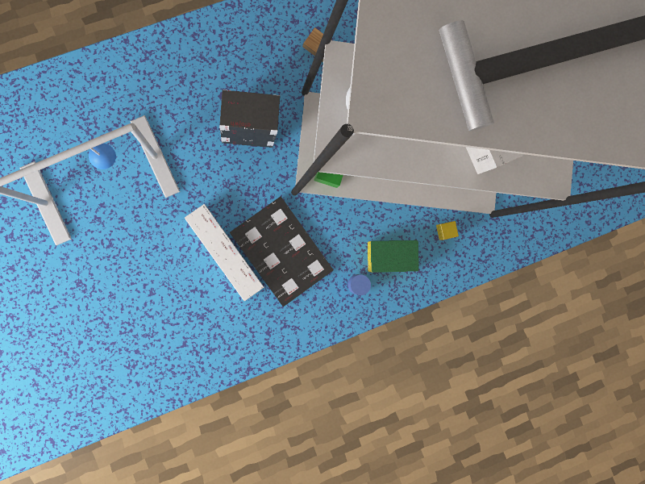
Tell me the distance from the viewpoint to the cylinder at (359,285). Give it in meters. 1.32 m
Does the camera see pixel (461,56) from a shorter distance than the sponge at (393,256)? yes
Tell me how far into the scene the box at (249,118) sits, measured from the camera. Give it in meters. 1.17 m
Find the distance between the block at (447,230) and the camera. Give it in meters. 1.35 m
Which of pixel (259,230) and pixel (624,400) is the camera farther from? pixel (624,400)
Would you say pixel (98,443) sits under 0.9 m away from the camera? no
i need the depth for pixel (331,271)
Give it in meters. 1.34 m
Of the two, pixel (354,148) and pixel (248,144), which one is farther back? pixel (248,144)
